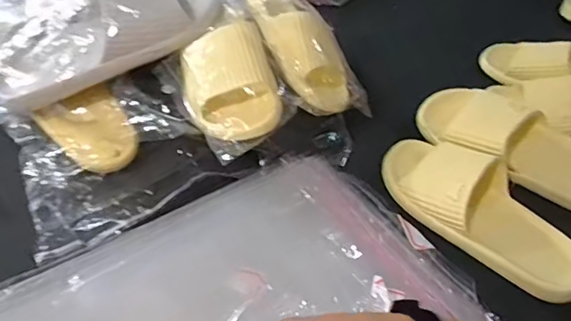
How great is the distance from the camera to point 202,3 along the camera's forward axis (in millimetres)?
635

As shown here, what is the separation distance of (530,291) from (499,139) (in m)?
0.183

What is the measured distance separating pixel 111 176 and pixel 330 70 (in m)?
0.286

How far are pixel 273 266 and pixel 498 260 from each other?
24.4 cm

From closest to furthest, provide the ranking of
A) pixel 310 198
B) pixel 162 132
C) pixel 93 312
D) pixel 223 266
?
1. pixel 93 312
2. pixel 223 266
3. pixel 310 198
4. pixel 162 132

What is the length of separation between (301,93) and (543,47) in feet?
1.349

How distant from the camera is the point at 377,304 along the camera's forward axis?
0.439m

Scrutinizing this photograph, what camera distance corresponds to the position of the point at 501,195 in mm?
557

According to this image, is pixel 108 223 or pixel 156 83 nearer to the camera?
pixel 108 223

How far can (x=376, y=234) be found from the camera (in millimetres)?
507

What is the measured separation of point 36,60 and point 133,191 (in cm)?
17.5

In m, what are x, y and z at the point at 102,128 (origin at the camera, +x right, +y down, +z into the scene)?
(-0.209, -0.036, 0.596)

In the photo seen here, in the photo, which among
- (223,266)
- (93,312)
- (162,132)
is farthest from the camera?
(162,132)

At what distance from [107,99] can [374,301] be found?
1.297ft

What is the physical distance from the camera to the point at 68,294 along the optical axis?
0.437 meters

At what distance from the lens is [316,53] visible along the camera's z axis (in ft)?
1.950

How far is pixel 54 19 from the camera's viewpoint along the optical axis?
59.3 centimetres

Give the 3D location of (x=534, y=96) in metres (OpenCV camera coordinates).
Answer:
(0.354, -0.091, 0.678)

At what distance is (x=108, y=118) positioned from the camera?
0.603 meters

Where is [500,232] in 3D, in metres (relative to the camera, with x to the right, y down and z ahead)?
(0.240, 0.080, 0.529)

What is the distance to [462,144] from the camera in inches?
24.10

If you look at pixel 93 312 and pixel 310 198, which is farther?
pixel 310 198
